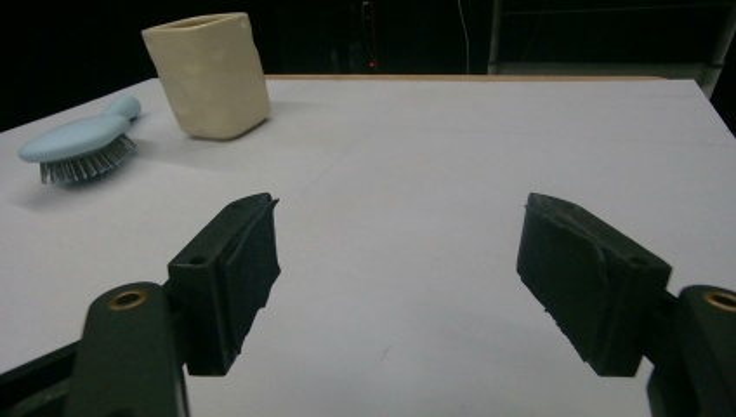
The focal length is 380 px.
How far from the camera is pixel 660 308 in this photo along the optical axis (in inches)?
2.70

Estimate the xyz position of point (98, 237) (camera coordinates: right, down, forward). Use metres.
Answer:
(-0.187, 0.020, 0.260)

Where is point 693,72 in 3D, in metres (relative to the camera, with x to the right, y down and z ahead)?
(1.031, -0.431, 1.186)

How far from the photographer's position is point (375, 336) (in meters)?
0.167

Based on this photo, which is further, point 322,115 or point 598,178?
point 322,115

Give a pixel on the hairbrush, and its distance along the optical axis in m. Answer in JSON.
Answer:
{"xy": [82, 143], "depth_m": 0.306}

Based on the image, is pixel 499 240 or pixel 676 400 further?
pixel 499 240

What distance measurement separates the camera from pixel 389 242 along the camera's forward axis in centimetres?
22.0

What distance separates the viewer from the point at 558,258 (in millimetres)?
84

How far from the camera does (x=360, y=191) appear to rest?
271 mm

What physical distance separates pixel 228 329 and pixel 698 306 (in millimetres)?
82

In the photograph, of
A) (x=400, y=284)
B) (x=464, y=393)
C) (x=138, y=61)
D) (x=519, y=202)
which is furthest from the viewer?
(x=138, y=61)

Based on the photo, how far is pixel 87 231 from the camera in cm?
26.7

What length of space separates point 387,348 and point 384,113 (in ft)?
0.937

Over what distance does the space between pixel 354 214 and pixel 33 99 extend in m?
1.056

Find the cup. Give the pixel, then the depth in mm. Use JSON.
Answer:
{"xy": [209, 73], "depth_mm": 341}

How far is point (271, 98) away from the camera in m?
0.498

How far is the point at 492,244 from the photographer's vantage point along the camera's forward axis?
20.8 centimetres

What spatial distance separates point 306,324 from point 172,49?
291 mm
